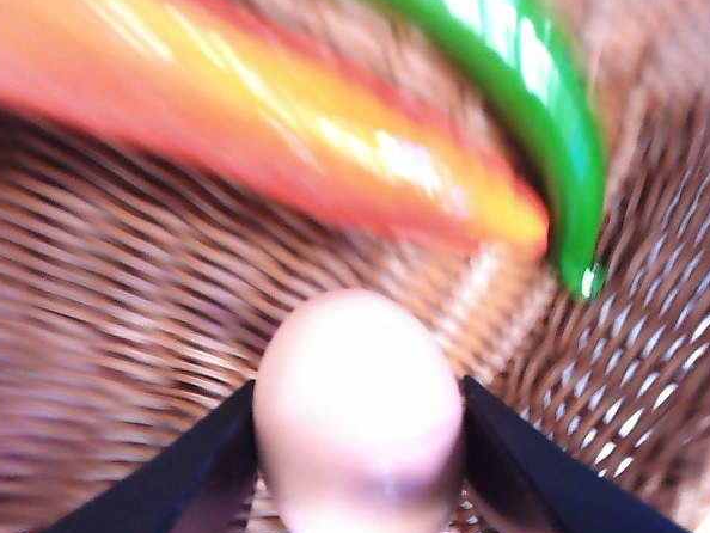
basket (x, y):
(116,335)
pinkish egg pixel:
(360,418)
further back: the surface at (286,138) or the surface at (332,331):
The surface at (286,138)
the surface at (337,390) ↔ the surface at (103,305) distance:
11 cm
